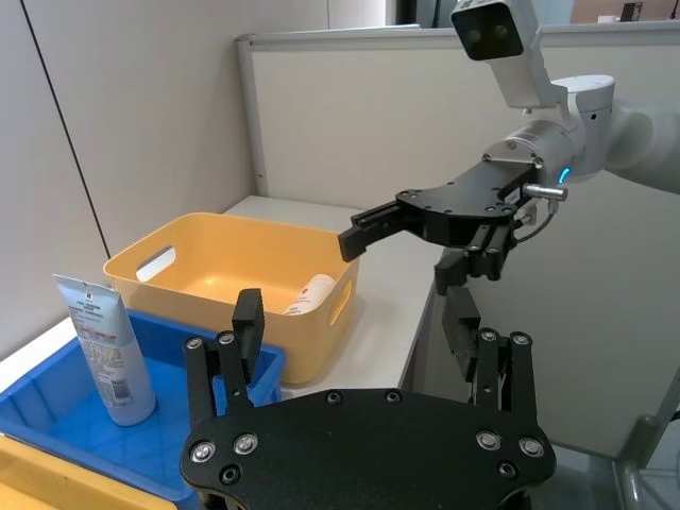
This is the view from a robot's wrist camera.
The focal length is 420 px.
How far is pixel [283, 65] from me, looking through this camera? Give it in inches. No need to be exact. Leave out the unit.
34
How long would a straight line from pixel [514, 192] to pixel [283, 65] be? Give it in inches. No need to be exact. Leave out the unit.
28
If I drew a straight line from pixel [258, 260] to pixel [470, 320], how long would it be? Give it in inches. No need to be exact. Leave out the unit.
19
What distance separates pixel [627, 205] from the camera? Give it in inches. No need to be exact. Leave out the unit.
30
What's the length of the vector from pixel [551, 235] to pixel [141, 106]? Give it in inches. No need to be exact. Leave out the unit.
31
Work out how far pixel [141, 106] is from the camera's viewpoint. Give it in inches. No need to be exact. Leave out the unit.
25
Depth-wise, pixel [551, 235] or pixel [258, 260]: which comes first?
pixel [258, 260]
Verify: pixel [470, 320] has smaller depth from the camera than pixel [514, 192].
yes
